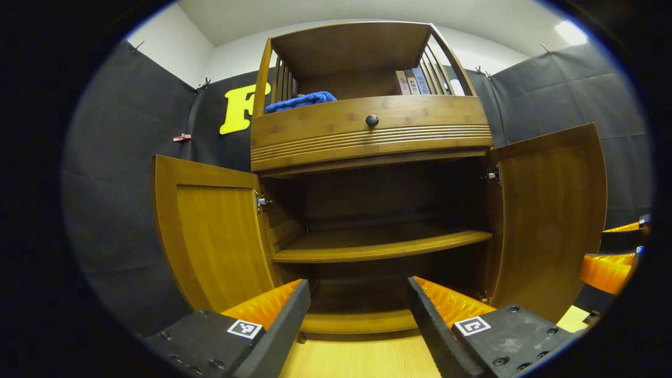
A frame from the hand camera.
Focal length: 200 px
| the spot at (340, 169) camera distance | 44.3 centimetres |
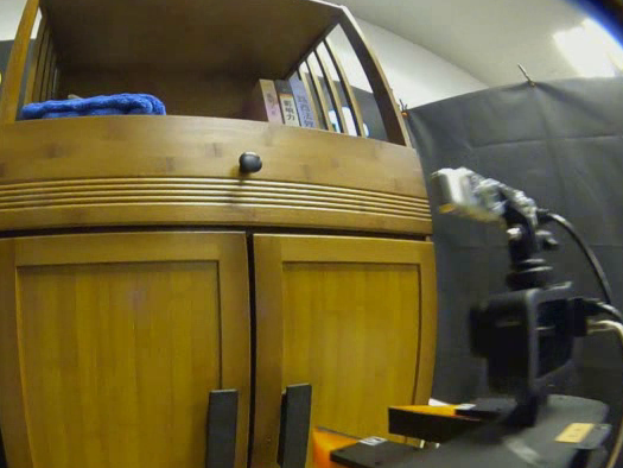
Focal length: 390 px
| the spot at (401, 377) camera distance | 48.6 centimetres |
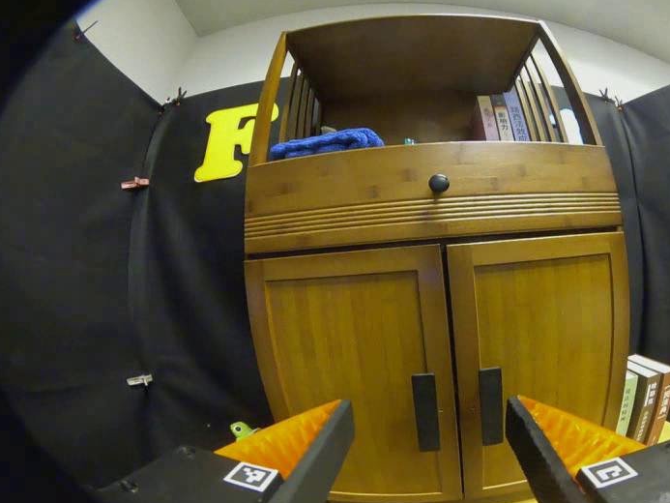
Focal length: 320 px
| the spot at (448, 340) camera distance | 36.5 centimetres |
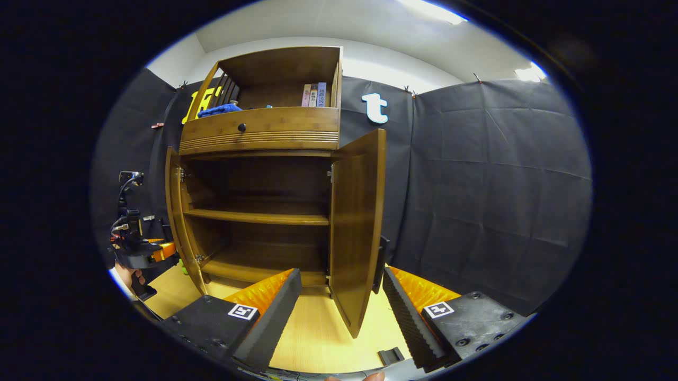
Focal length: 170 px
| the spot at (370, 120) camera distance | 105.8 centimetres |
